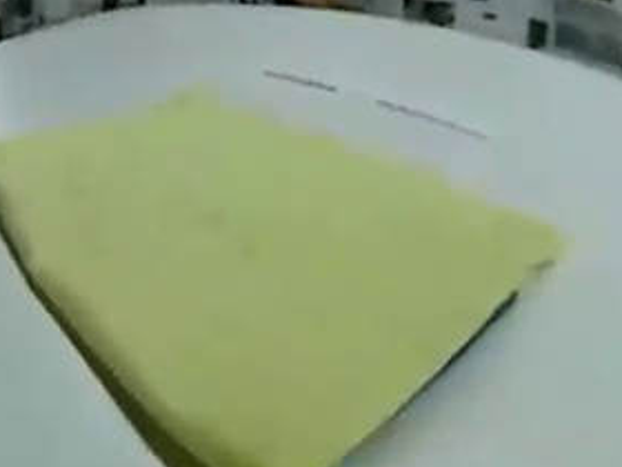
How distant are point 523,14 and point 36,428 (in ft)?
7.880

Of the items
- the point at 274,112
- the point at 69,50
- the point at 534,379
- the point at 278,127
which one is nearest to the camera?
the point at 534,379

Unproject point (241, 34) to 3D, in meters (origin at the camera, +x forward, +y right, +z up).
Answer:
(0.810, -0.121, 0.370)

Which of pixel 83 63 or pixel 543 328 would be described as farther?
pixel 83 63

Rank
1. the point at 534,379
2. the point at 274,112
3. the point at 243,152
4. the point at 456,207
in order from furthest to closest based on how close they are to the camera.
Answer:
1. the point at 274,112
2. the point at 243,152
3. the point at 456,207
4. the point at 534,379

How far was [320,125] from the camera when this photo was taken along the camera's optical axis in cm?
39.0

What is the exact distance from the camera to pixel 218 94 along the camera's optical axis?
472 mm

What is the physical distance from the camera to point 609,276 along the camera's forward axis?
21.9 cm

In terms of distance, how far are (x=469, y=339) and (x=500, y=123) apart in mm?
302

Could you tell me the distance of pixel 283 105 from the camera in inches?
17.18

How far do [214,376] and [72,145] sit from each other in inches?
10.94

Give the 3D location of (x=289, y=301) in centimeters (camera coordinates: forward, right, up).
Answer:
(17.9, -0.8, -2.6)

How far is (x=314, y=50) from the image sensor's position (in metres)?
0.664

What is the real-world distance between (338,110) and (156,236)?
0.850 ft

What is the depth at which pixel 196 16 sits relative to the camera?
1104 mm

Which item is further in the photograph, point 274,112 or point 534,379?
point 274,112

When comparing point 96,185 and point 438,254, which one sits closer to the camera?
point 438,254

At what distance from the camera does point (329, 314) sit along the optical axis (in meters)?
0.171

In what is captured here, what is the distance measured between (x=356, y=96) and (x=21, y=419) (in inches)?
16.38

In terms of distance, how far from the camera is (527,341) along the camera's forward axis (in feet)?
0.589

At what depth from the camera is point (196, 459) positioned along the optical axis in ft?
0.407

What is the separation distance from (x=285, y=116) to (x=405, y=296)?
270 millimetres

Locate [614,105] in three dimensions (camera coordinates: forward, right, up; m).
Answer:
(0.528, 0.414, 0.180)
